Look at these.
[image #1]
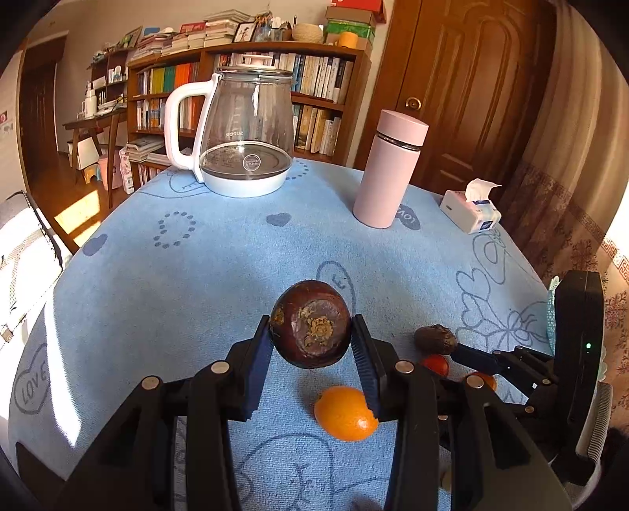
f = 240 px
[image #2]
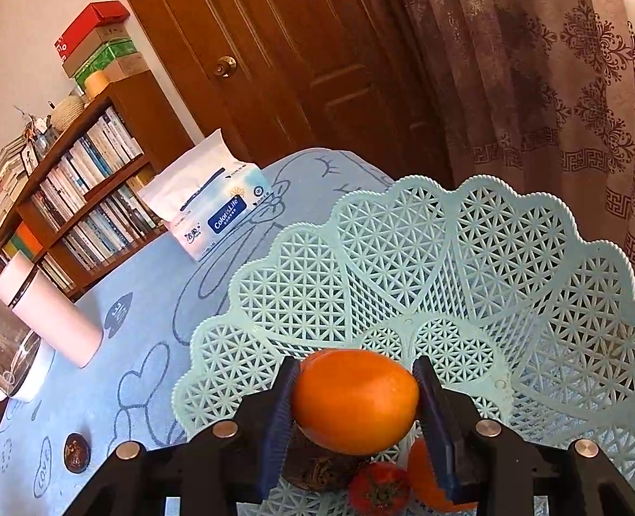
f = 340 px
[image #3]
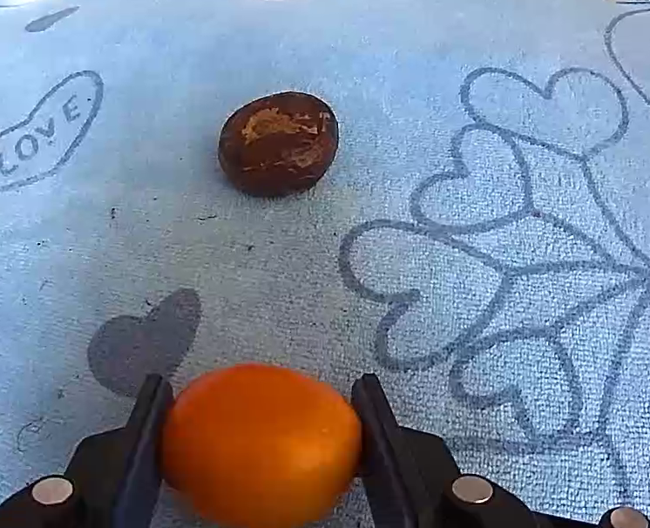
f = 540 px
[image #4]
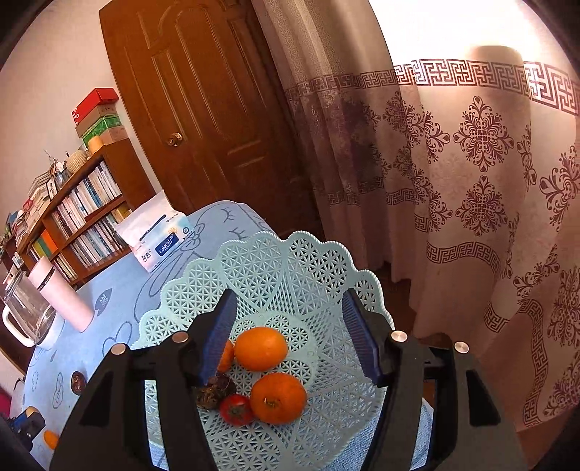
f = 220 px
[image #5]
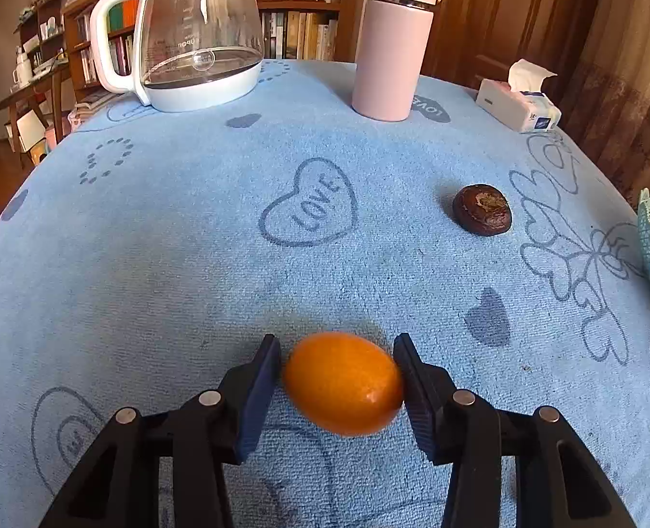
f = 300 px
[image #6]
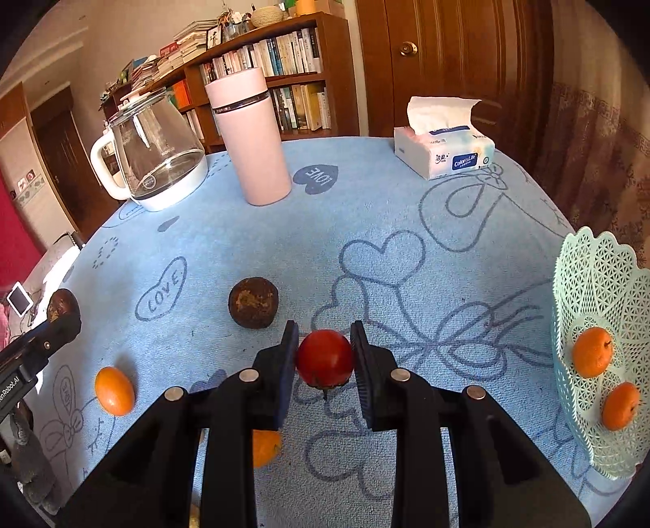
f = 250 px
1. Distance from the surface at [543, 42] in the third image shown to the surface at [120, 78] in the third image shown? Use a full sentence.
distance from the surface at [120, 78] in the third image shown to the surface at [543, 42] in the third image shown is roughly 0.20m
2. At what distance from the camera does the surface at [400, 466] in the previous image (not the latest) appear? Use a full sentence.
The surface at [400, 466] in the previous image (not the latest) lies at roughly 0.10m from the camera.
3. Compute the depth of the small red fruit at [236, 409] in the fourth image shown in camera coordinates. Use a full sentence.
The camera is separated from the small red fruit at [236, 409] in the fourth image shown by 0.12m.
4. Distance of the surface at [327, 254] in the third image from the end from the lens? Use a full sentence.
The camera sees the surface at [327, 254] in the third image from the end at a depth of 0.18m.
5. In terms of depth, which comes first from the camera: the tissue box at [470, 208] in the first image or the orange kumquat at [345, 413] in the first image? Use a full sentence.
Weighing the tissue box at [470, 208] in the first image against the orange kumquat at [345, 413] in the first image for camera distance, the nearer is the orange kumquat.
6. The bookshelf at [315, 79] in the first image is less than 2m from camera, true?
Yep.
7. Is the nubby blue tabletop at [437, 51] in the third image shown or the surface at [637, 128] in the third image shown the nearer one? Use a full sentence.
Between the nubby blue tabletop at [437, 51] in the third image shown and the surface at [637, 128] in the third image shown, the one more in the foreground is the surface at [637, 128] in the third image shown.
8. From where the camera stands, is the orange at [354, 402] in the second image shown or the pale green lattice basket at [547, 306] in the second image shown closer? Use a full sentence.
Of the two, the orange at [354, 402] in the second image shown and the pale green lattice basket at [547, 306] in the second image shown, the one nearest the camera is the orange.
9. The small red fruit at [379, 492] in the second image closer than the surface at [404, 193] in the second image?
Yep.
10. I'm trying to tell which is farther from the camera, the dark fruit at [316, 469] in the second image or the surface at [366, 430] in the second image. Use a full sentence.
Between the dark fruit at [316, 469] in the second image and the surface at [366, 430] in the second image, the greater distance from the camera belongs to the dark fruit at [316, 469] in the second image.
